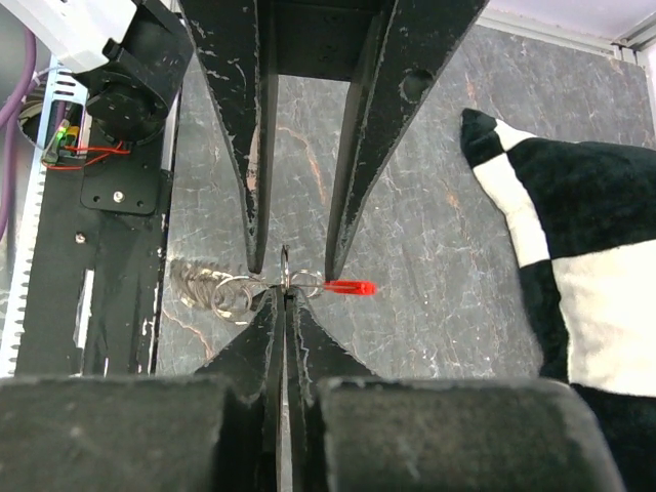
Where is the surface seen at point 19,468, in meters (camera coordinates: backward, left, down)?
(-0.028, 0.021, 0.015)

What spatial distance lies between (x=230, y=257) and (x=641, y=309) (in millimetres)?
404

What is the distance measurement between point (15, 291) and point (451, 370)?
1.478ft

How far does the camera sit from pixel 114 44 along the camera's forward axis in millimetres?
294

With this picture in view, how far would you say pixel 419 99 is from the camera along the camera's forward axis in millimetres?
123

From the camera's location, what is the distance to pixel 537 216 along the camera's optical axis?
540 millimetres

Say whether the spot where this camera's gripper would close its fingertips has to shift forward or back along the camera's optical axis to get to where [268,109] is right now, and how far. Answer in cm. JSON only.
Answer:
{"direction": "back", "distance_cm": 2.0}

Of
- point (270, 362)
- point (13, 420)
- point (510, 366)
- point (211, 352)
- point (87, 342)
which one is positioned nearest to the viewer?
point (13, 420)

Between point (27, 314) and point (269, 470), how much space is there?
403mm

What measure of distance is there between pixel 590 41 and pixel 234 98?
80.0 centimetres

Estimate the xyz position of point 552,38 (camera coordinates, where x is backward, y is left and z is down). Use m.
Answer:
(-0.692, -0.336, -0.312)

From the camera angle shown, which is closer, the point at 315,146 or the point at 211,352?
the point at 211,352

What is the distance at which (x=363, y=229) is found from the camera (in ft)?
1.67

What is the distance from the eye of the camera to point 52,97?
0.42 m

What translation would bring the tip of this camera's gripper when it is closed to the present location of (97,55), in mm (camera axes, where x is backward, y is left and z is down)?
(-144, 145, -149)

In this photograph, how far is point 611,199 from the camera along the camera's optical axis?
0.47 metres

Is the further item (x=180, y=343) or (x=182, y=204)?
(x=182, y=204)

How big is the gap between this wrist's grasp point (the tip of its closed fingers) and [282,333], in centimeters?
4.3

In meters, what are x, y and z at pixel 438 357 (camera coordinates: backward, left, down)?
(-0.509, -0.122, 0.125)

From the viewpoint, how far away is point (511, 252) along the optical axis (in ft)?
1.88

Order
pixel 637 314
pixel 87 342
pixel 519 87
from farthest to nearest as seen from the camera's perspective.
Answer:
pixel 519 87, pixel 637 314, pixel 87 342

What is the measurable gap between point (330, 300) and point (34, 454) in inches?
17.77

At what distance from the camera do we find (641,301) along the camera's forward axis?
451 mm

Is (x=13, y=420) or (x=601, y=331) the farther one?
(x=601, y=331)

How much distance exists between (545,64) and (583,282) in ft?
1.15

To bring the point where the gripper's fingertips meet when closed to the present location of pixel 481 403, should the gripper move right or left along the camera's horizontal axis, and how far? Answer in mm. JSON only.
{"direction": "right", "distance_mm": 26}

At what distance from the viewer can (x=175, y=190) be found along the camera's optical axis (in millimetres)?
443
